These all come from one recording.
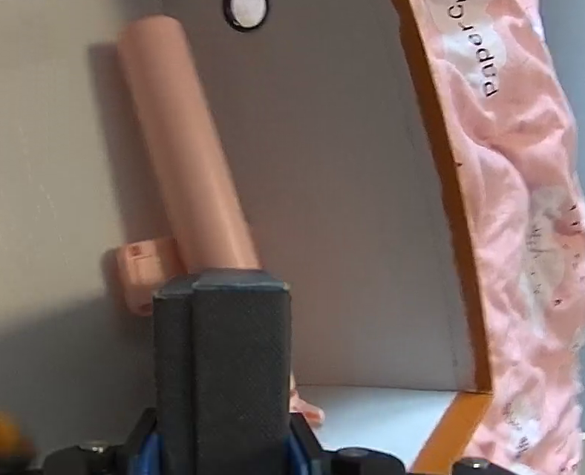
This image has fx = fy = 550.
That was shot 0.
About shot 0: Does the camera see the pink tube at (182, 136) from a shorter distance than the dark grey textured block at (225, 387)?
no
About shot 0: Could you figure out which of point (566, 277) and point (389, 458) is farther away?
point (566, 277)
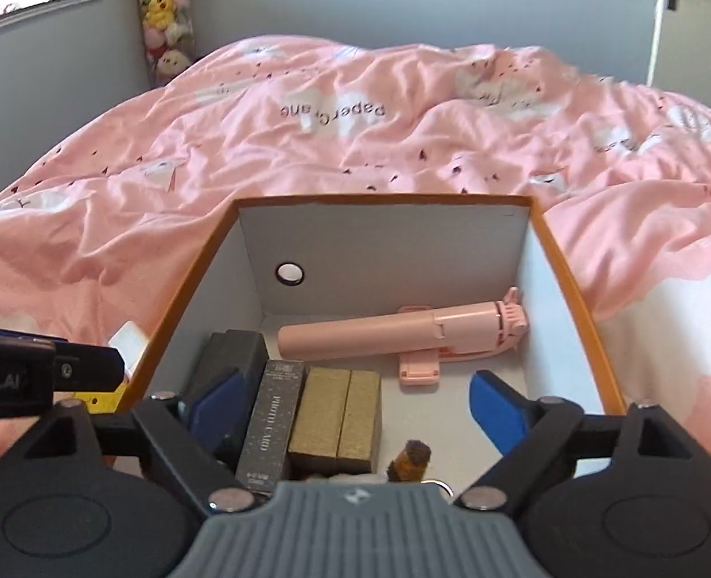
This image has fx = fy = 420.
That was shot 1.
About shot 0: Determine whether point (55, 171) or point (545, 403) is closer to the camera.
point (55, 171)
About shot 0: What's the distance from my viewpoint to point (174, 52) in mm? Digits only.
205
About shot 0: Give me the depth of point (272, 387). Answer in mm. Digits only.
110
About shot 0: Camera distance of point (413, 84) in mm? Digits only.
200
